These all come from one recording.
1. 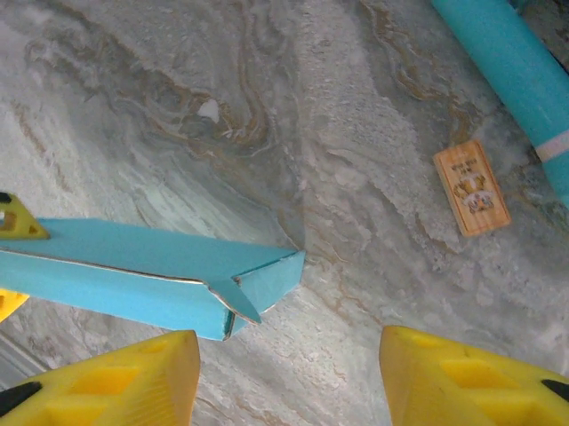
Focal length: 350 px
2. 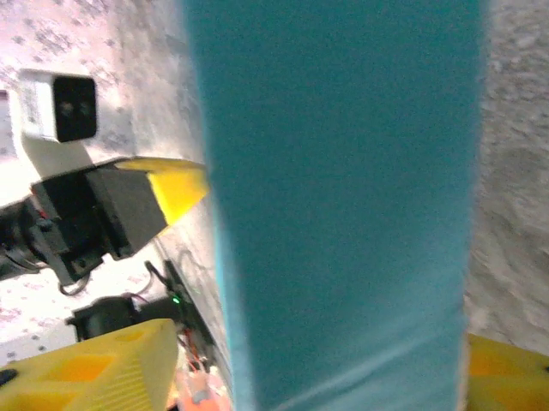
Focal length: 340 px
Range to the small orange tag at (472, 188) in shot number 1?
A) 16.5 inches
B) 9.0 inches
B
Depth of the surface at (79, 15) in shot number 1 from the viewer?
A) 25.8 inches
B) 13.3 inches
B
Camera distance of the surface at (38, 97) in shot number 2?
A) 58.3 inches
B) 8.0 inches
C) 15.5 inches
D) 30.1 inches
B
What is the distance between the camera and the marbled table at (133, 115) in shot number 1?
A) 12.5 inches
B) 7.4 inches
A
